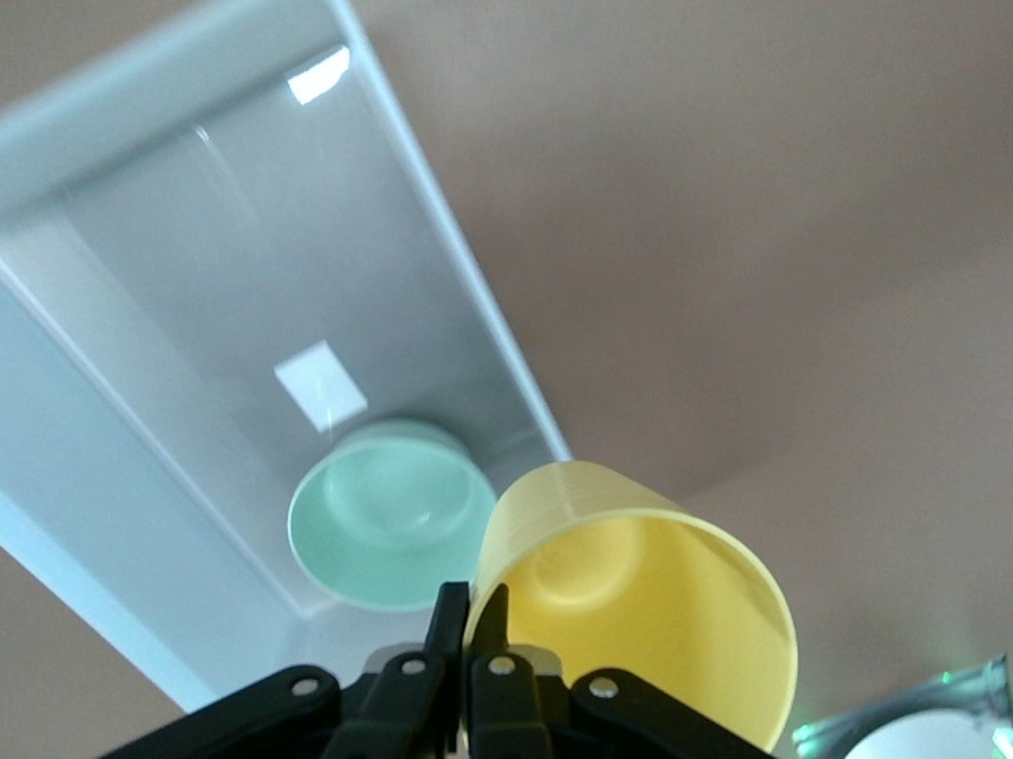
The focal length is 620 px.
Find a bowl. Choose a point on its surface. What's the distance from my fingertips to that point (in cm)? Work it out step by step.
Where the fingertips would meet: pixel (472, 618), depth: about 16.4 cm
Bowl: pixel (393, 513), depth: about 39.8 cm
Ahead = object depth - fingertip depth = 39.8 - 16.4 = 23.4 cm
Right of the fingertips: about -6.6 cm
Down from the fingertips: about 2.0 cm
Total distance = sqrt(ahead^2 + right^2 + down^2) = sqrt(23.4^2 + (-6.6)^2 + 2.0^2) = 24.4 cm
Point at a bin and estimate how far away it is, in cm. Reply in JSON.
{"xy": [144, 317], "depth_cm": 32.9}
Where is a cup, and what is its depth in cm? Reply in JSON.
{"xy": [641, 619], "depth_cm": 19.3}
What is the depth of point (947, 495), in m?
0.441
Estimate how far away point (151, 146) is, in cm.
29.3
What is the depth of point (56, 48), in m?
0.274
